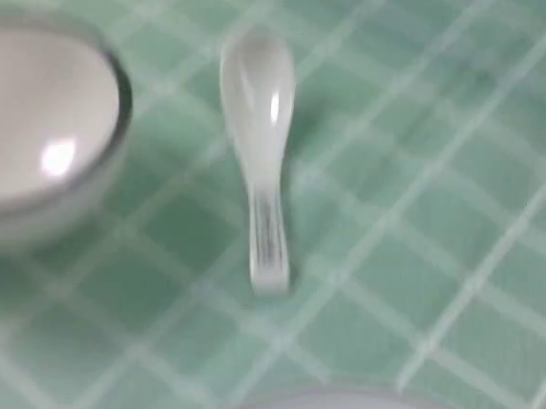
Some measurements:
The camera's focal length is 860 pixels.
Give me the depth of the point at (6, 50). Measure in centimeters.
approx. 40.9 centimeters

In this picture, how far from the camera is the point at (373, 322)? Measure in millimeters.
approx. 373 millimeters

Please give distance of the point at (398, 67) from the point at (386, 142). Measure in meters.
approx. 0.056 meters

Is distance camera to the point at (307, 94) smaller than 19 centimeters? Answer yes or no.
no

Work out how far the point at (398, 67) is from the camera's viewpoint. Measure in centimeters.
approx. 47.4 centimeters

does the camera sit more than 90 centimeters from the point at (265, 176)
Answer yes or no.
no

